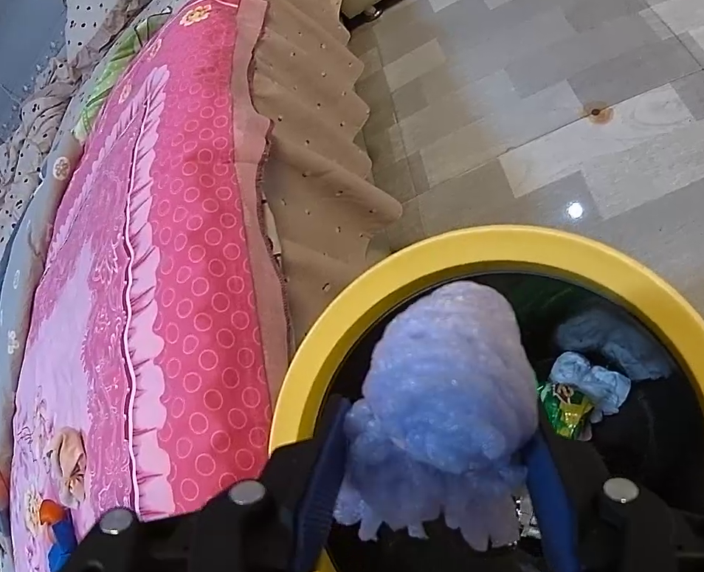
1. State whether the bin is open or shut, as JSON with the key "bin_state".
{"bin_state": "open"}
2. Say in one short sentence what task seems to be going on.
The gripper seems to be putting a bluish-purple item into a trash bin.
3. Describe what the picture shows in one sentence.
A gripper holds a bluish-purple, bunched-up item over a yellow-rimmed bin containing a few bits of rubbish, next to a bed with pink patterned bedding on a wood-look floor.
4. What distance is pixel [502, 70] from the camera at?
806 millimeters.
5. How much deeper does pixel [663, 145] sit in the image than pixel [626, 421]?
226 millimeters.
